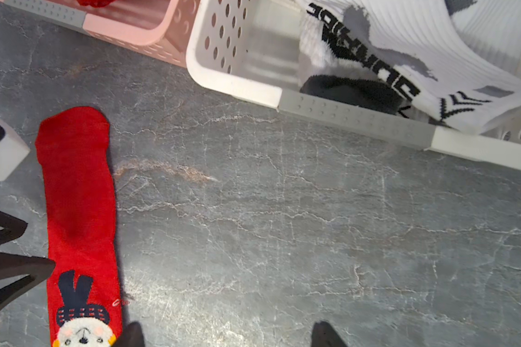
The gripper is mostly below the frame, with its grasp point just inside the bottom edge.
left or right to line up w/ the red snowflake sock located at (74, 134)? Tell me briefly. From what I can see, left.
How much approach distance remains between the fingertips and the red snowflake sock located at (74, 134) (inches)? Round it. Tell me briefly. About 9 inches, forward only.
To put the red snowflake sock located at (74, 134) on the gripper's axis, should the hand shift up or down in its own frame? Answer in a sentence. It's down.
